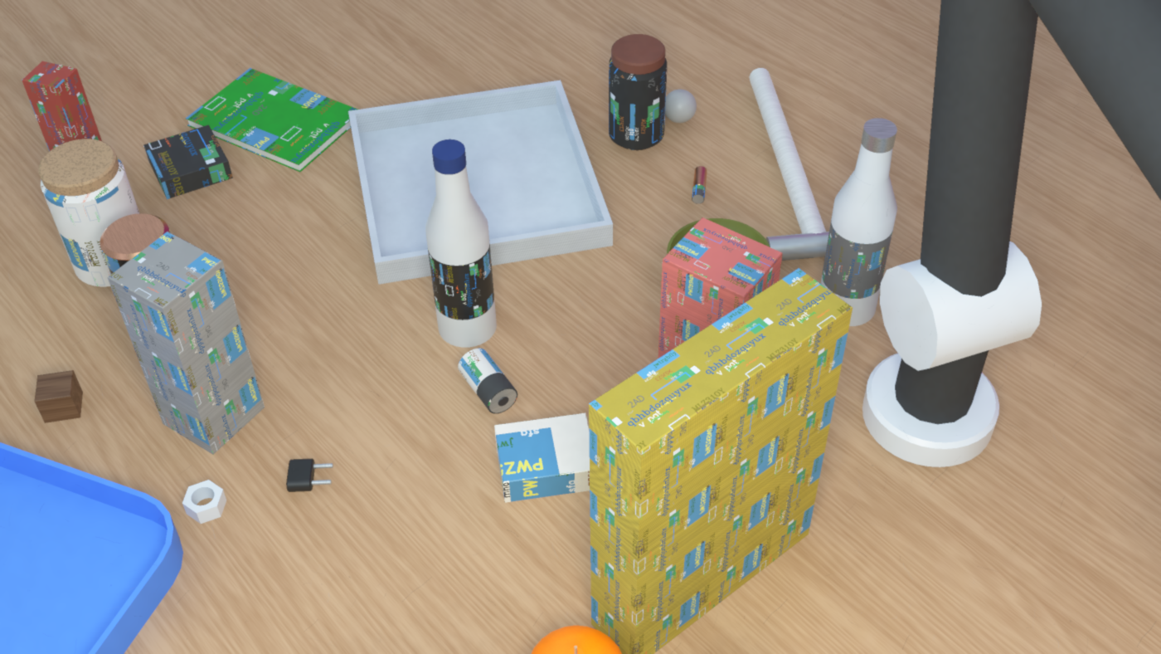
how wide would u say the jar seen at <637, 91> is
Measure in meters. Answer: 0.06 m.
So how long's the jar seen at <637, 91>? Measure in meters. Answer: 0.13 m.
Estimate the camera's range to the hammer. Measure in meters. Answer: 1.48 m.
